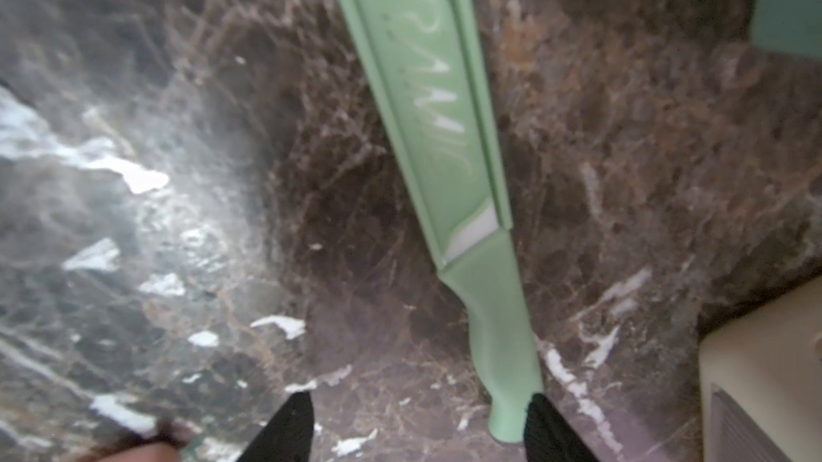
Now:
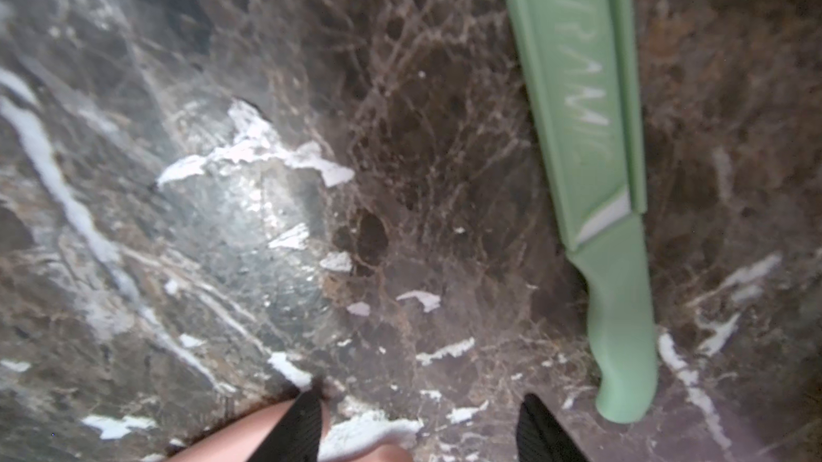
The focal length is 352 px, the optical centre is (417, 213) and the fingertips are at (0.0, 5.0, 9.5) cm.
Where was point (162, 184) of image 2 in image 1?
out of view
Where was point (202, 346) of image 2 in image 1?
out of view
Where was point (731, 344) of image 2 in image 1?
[614, 355]
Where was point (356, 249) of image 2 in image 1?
[188, 270]
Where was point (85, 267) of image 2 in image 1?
out of view
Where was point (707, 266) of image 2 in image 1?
[585, 281]
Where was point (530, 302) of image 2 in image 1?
[409, 324]
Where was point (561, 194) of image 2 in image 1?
[418, 207]
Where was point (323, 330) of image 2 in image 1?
[161, 366]
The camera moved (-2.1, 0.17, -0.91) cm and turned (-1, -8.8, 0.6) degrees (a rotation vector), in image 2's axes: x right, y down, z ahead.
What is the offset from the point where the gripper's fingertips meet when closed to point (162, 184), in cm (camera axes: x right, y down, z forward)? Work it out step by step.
In image 1: out of view, so can't triangulate
Depth: about 7.8 cm
Right of the camera = (x - centre x) * depth / focal length = (162 - 417) * 7.8 / 352 = -5.7 cm
Down from the camera = (y - centre y) * depth / focal length = (184 - 213) * 7.8 / 352 = -0.6 cm
From the fingertips = (right, down, depth) - fingertips = (-5.7, -0.6, 7.8) - (0.0, 5.0, 9.5) = (-5.7, -5.6, -1.7) cm
Between the fingers? no
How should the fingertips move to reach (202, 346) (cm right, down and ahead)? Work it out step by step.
In image 1: out of view, so can't triangulate
Depth: about 10.5 cm
Right of the camera: about -6.4 cm
Down from the camera: about 3.7 cm
From the fingertips = (right, down, depth) - fingertips = (-6.4, 3.7, 10.5) - (0.0, 5.0, 9.5) = (-6.4, -1.3, 1.0) cm
Between the fingers? no
